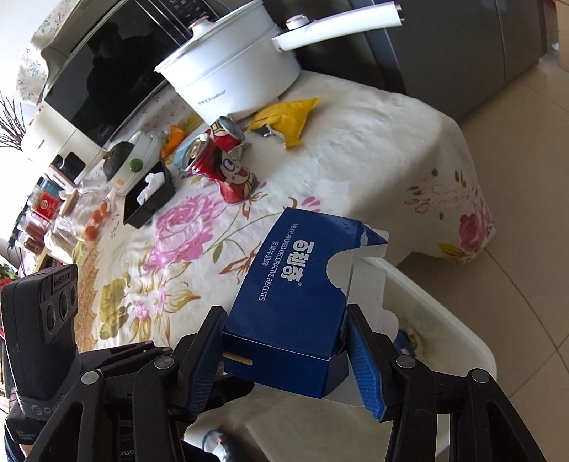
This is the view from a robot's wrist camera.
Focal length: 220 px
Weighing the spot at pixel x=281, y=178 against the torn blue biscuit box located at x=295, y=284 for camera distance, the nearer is the torn blue biscuit box located at x=295, y=284.
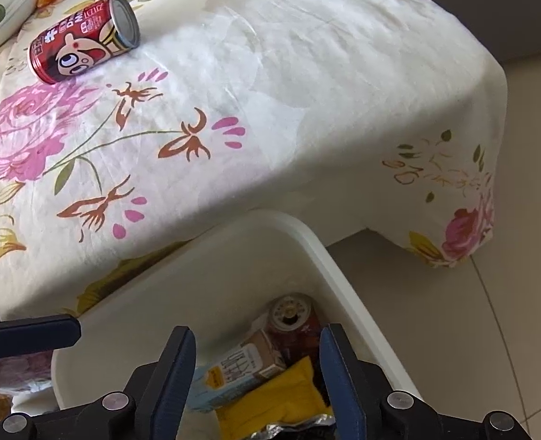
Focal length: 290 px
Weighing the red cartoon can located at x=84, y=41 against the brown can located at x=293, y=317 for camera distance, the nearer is the red cartoon can.
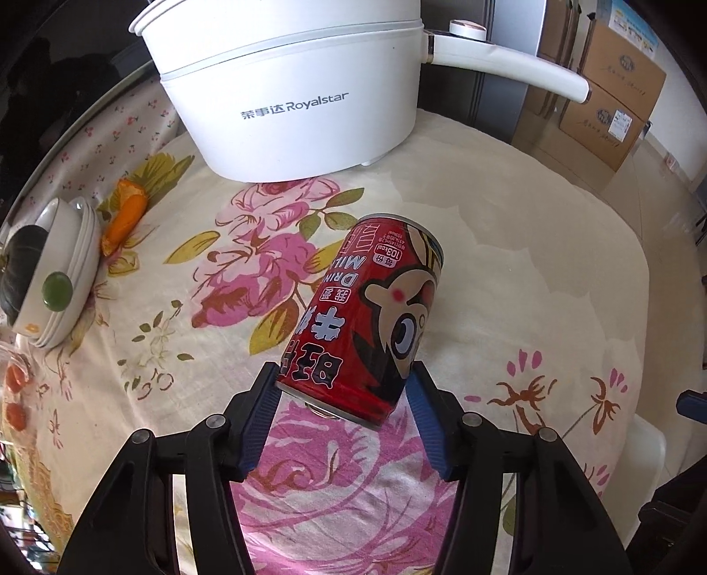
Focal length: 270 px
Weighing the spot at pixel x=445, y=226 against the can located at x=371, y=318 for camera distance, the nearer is the can located at x=371, y=318.
